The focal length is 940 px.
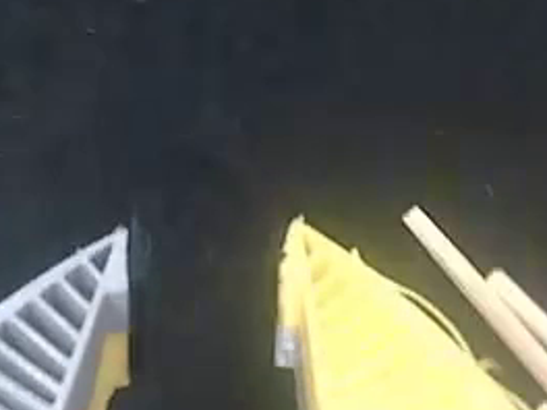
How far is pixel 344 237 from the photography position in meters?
0.204

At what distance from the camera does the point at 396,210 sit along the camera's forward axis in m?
0.208

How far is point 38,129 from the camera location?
0.642ft

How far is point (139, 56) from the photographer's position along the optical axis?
0.204 m

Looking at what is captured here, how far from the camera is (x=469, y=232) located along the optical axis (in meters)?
0.210

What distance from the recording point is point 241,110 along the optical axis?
206 mm

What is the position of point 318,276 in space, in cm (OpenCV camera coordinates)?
(0.6, 1.0, 13.0)

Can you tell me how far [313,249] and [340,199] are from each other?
0.070 m

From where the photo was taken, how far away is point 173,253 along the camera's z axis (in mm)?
195

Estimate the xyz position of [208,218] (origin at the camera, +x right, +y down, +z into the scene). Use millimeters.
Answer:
(-14, 3, 199)

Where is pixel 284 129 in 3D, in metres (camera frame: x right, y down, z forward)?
(0.003, -0.017, 0.207)

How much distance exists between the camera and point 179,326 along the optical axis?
0.630 ft

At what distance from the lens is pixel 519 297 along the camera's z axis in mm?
207

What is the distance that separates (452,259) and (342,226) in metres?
0.025

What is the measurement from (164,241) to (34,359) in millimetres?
90

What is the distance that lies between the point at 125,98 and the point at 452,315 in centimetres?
8.4

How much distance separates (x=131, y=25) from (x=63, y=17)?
15 millimetres

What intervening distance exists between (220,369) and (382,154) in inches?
2.33
